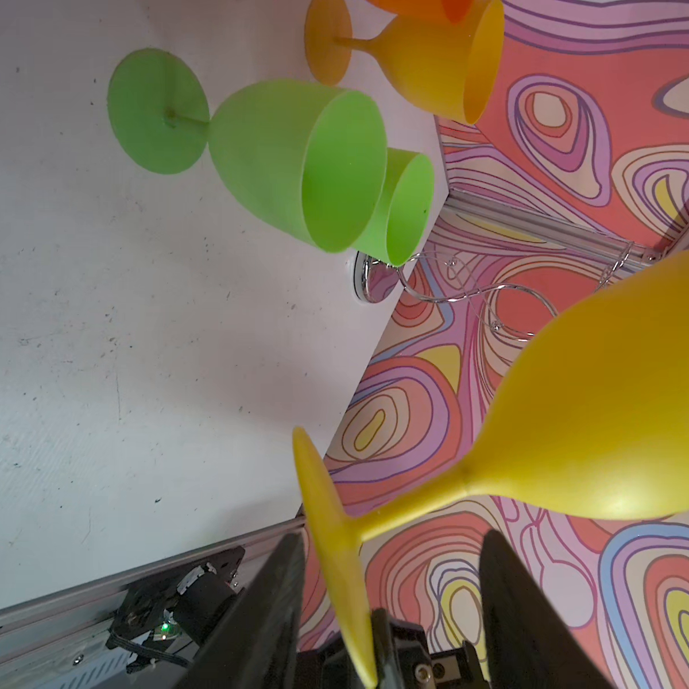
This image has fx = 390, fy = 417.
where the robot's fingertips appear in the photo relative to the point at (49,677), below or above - above
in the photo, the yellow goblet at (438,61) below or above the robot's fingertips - above
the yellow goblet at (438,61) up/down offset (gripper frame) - 13.5 centimetres up
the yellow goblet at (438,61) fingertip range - 34.1 centimetres
